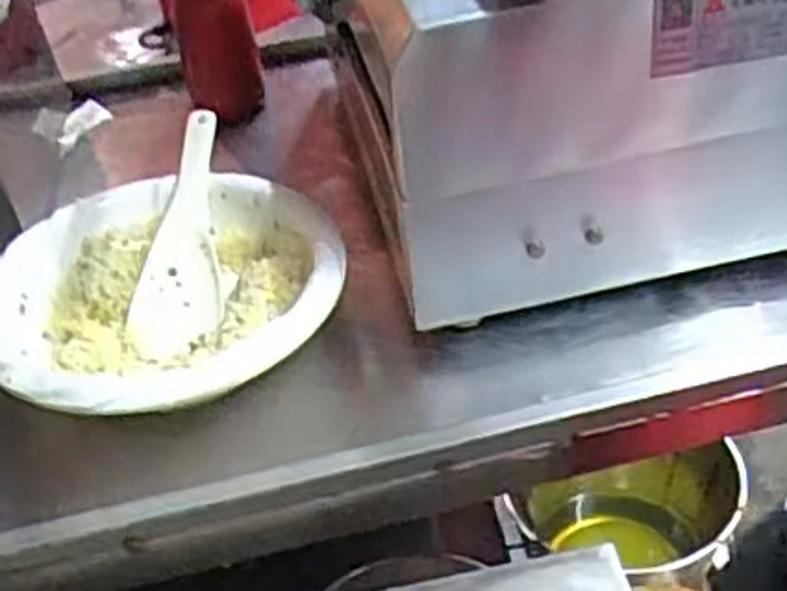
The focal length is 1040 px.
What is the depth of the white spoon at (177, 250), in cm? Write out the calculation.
Opposite edges: (215, 114), (140, 354)
Real span across the view: about 17.9 cm
Span in the image = sqrt((215 - 140)^2 + (354 - 114)^2) = 251 px
Distance from the camera = focal length * real span / span in the image = 1040 * 17.9 / 251 = 74.2 cm
